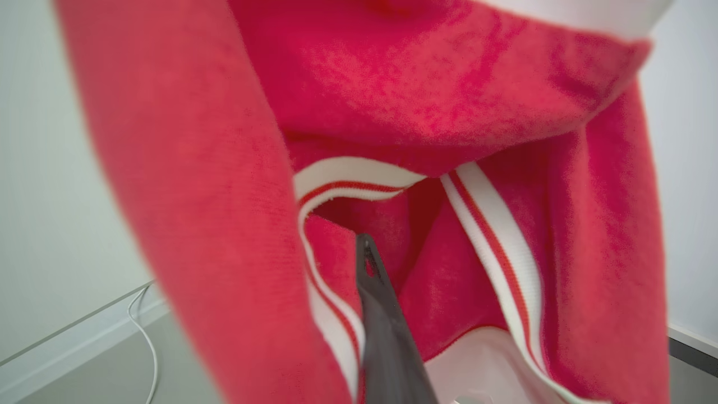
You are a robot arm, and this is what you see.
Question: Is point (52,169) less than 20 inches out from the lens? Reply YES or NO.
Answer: YES

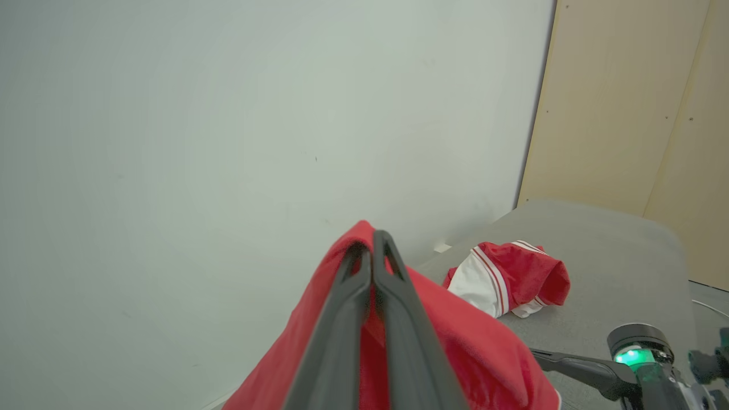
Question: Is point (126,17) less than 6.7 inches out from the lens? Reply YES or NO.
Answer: NO

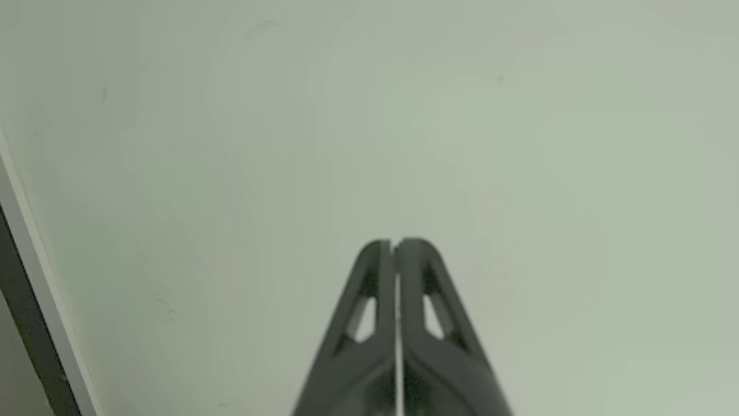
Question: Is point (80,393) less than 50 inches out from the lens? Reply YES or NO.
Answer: YES

